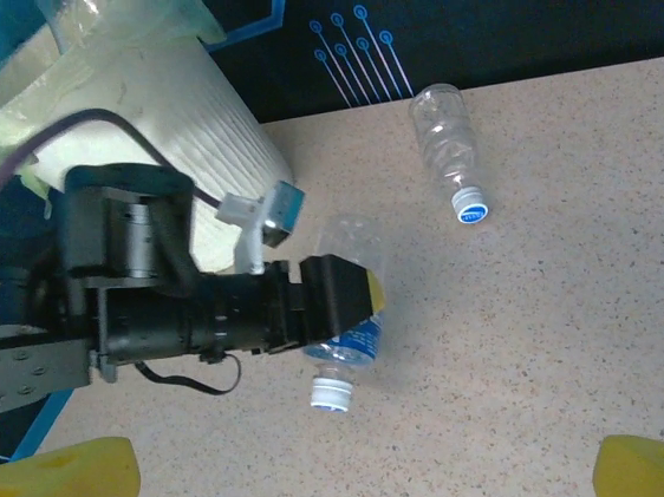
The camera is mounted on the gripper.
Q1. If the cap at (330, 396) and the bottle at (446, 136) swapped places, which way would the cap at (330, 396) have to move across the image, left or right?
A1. Right.

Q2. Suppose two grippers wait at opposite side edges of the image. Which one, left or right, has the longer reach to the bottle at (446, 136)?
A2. Left.

